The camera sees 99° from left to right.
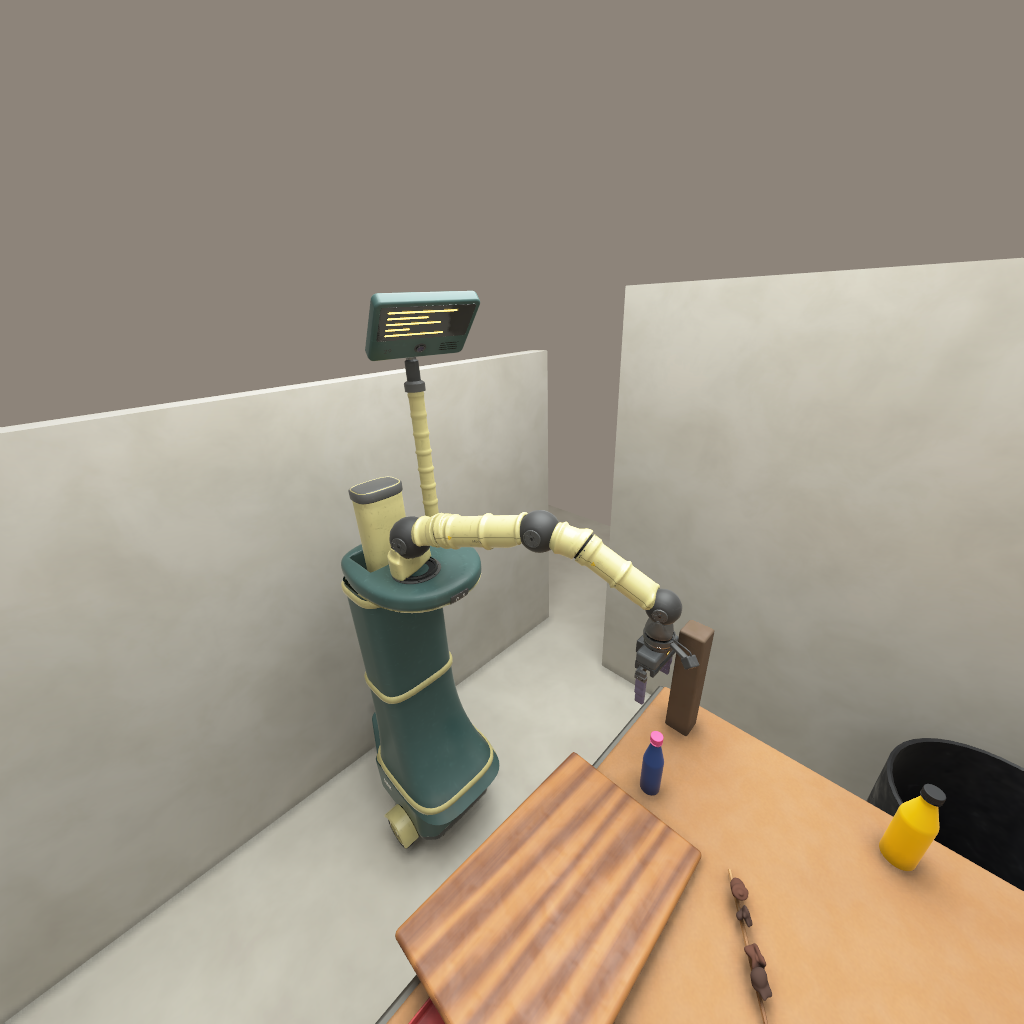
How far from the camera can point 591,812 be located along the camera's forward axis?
0.920 metres

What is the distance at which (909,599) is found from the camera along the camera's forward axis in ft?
4.241

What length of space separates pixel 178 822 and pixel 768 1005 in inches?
67.67

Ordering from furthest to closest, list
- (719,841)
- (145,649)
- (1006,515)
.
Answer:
1. (145,649)
2. (1006,515)
3. (719,841)

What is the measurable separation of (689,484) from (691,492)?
1.28 inches

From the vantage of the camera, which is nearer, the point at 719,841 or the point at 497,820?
the point at 719,841

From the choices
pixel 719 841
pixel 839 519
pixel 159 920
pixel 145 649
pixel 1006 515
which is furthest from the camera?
pixel 159 920

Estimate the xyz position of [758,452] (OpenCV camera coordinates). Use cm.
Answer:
(82.6, -19.9, 145.2)

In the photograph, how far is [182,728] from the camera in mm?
1373

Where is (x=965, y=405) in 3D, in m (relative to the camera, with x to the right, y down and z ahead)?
(1.128, -0.265, 1.078)

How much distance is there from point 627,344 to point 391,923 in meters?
2.163

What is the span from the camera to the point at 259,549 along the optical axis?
4.554ft

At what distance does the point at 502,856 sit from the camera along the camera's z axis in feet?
2.750

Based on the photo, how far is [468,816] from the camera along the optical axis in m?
1.702

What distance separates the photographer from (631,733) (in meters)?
1.112

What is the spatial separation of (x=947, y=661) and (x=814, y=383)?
2.981ft

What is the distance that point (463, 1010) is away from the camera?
2.118 feet

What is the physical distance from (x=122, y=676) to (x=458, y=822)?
1.248 meters

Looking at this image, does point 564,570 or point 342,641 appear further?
point 564,570

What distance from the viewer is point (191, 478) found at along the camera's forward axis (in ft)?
3.957

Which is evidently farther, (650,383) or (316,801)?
(316,801)

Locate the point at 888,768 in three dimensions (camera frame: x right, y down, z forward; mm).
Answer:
(1026, 699, 1181)

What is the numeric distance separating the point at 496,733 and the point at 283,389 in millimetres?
1696
